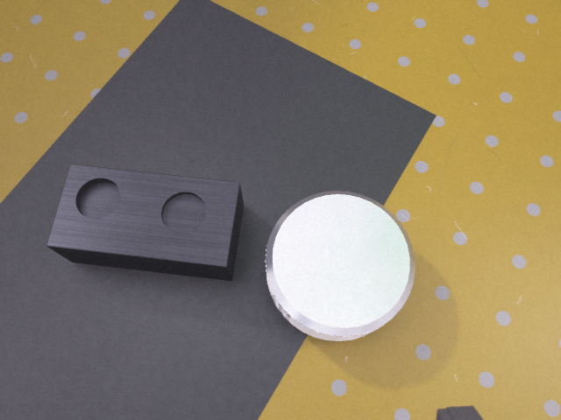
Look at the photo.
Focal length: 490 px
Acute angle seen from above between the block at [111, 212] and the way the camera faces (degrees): 84
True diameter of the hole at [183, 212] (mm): 26
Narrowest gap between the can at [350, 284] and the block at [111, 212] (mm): 20
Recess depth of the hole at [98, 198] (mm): 6
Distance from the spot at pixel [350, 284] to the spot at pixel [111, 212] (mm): 144
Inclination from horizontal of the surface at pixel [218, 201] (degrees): 0
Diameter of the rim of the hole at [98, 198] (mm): 26
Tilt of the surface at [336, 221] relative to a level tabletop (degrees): 0
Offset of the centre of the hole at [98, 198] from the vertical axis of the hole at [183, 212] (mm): 51
